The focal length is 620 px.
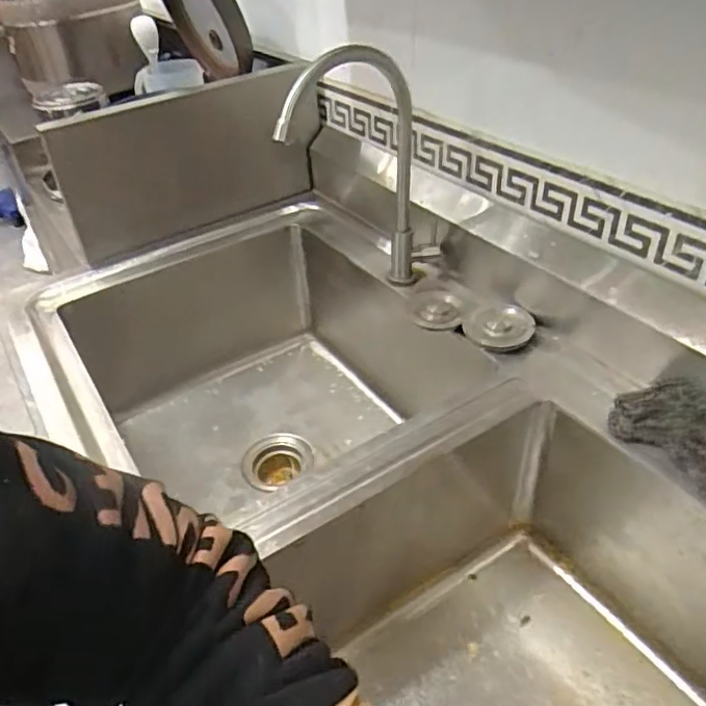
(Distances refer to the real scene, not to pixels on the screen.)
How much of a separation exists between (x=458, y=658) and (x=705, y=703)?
0.821ft

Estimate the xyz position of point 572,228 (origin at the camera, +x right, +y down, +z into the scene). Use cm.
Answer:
(25.7, -14.7, 73.7)

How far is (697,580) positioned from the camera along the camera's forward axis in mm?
623

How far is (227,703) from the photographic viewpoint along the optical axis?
0.273m

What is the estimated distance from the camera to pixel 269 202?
1092 mm

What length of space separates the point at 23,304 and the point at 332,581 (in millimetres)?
618

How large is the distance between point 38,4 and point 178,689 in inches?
64.32

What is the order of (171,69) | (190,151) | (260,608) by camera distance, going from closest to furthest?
(260,608) → (190,151) → (171,69)

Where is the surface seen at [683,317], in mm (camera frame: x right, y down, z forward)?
(335, -36, 646)

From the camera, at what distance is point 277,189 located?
1117 millimetres

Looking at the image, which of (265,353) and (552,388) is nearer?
(552,388)

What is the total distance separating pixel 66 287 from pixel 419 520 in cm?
63.5

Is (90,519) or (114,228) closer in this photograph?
(90,519)

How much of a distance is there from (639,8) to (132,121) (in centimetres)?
75.4

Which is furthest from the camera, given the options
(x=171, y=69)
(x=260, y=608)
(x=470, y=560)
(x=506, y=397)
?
(x=171, y=69)

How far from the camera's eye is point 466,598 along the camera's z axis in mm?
758

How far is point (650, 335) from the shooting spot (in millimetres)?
676

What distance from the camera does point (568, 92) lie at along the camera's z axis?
72.5 cm

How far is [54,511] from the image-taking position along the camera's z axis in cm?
24.3

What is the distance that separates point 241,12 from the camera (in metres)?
1.064

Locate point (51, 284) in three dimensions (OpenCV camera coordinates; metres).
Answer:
(-0.459, -0.105, 0.929)

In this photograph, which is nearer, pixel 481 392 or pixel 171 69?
pixel 481 392

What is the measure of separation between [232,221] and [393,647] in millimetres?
690
